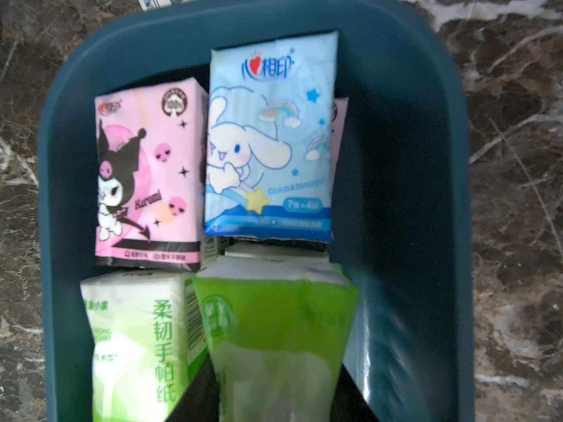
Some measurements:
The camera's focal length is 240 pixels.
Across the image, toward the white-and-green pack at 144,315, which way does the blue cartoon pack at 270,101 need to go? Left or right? Left.
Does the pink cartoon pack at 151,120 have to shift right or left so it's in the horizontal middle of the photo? Right.
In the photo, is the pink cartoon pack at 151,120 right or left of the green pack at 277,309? Left.
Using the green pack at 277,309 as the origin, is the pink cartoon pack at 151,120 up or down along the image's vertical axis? Up.
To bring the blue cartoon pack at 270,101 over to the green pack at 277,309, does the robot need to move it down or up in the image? Down.
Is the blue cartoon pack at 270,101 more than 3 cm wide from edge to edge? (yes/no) Yes.
